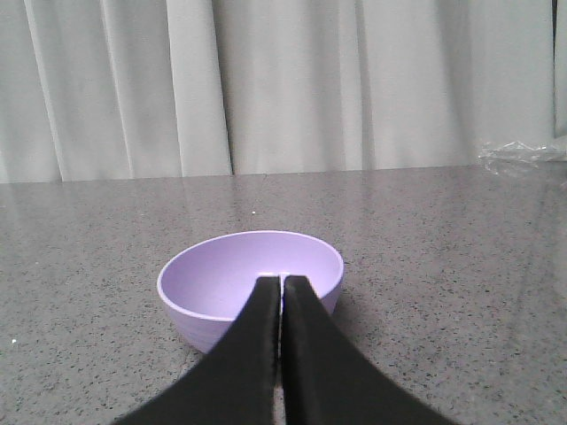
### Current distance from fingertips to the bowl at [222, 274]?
about 25.0cm

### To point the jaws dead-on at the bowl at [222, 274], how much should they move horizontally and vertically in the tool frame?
left: 4.6cm and down: 11.8cm

